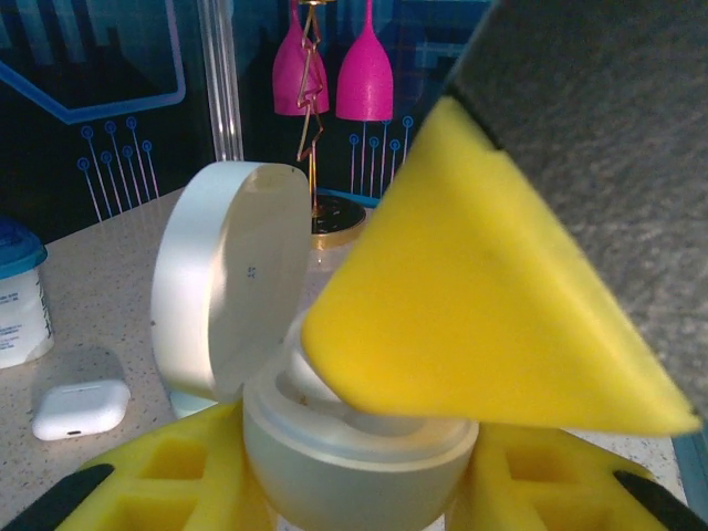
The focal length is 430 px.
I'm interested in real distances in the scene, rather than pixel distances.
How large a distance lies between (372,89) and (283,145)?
0.842ft

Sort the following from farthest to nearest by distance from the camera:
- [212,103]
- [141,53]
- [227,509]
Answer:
[212,103] → [141,53] → [227,509]

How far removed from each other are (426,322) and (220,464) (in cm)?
3.9

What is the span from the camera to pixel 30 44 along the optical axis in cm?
50.1

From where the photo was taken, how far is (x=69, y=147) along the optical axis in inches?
22.27

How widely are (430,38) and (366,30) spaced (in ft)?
0.34

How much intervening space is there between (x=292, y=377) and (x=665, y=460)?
1.136ft

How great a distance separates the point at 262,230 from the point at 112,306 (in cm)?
43.3

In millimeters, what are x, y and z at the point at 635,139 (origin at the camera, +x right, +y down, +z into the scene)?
(21, -9, 31)

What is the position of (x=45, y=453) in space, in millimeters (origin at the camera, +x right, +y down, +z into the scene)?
(-212, 130, 294)

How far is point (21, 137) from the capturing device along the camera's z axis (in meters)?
0.51

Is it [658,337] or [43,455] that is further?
[43,455]

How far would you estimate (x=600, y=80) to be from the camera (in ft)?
0.10

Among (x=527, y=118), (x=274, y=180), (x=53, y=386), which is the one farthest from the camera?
(x=53, y=386)

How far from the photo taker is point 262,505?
0.07 m

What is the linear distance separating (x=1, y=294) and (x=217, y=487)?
37.0 cm

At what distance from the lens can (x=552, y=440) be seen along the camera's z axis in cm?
6.8

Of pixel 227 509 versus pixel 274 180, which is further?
pixel 274 180

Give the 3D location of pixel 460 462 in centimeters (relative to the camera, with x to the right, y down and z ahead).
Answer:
(1.5, 2.9, 6.2)

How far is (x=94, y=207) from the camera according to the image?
0.62 metres

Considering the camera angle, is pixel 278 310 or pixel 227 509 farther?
pixel 278 310

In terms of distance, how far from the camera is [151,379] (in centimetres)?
35.7

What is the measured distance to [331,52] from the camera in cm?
67.4
